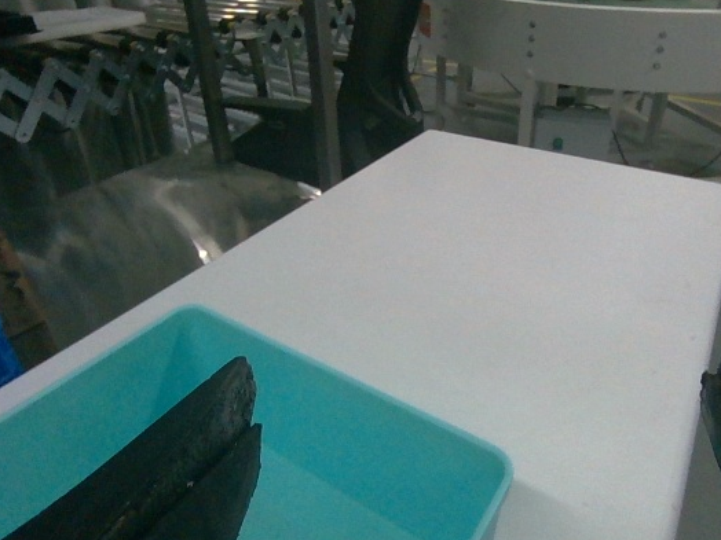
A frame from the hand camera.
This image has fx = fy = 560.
- L/R offset to the blue box at <319, 506> from the tips?
(a) left 8 cm
(b) right 8 cm
- (a)
- Compute the distance along the gripper's forward axis from the finger tips to the blue box at <319, 506>.
(a) 13 cm
(b) 3 cm
(c) 4 cm
(d) 8 cm
- (a)
